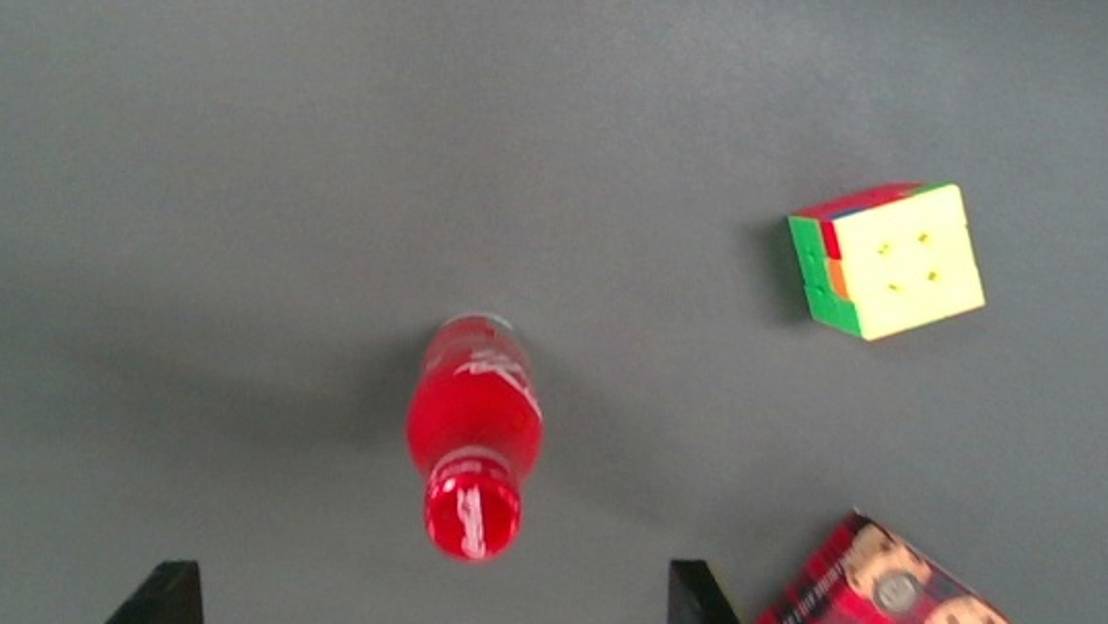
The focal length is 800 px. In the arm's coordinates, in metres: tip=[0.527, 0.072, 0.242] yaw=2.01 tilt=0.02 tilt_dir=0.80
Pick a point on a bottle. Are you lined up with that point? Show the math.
Bottle: pixel (474, 414)
Going straight down, the gripper lands at: (448, 402)
Error right in the image ≈ 0.009 m
Error up in the image ≈ -0.002 m
Image right, in the arm's axes = (cos(yaw), sin(yaw)) = (cos(2.01), sin(2.01)) = (-0.425, 0.905)
Image up, in the arm's axes = (-sin(yaw), cos(yaw)) = (-0.905, -0.425)
Move = error right · image right + error up · image up = 0.009 · (-0.425, 0.905) + (-0.002) · (-0.905, -0.425) = (-0.002, 0.009) m
Target = tip + move = (0.527, 0.072) + (-0.002, 0.009) = (0.525, 0.081) m
Length of the move = √((-0.002)² + 0.009²) = 0.009 m
Lined up (within 0.02 m)? 0.009 < 0.02, so yes
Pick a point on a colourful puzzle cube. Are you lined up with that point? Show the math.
Colourful puzzle cube: pixel (886, 256)
Going straight down, the gripper lands at: (448, 402)
Error right in the image ≈ 0.192 m
Error up in the image ≈ 0.041 m
Image right, in the arm's axes = (cos(yaw), sin(yaw)) = (cos(2.01), sin(2.01)) = (-0.425, 0.905)
Image up, in the arm's axes = (-sin(yaw), cos(yaw)) = (-0.905, -0.425)
Move = error right · image right + error up · image up = 0.192 · (-0.425, 0.905) + 0.041 · (-0.905, -0.425) = (-0.119, 0.156) m
Target = tip + move = (0.527, 0.072) + (-0.119, 0.156) = (0.408, 0.228) m
Length of the move = √((-0.119)² + 0.156²) = 0.196 m
Lined up (within 0.02 m)? 0.196 ≥ 0.02, so no
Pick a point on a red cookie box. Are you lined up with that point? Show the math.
Red cookie box: pixel (872, 606)
Going straight down, the gripper lands at: (448, 402)
Error right in the image ≈ 0.203 m
Error up in the image ≈ -0.136 m
Image right, in the arm's axes = (cos(yaw), sin(yaw)) = (cos(2.01), sin(2.01)) = (-0.425, 0.905)
Image up, in the arm's axes = (-sin(yaw), cos(yaw)) = (-0.905, -0.425)
Move = error right · image right + error up · image up = 0.203 · (-0.425, 0.905) + (-0.136) · (-0.905, -0.425) = (0.037, 0.242) m
Target = tip + move = (0.527, 0.072) + (0.037, 0.242) = (0.564, 0.314) m
Length of the move = √(0.037² + 0.242²) = 0.245 m
Lined up (within 0.02 m)? 0.245 ≥ 0.02, so no
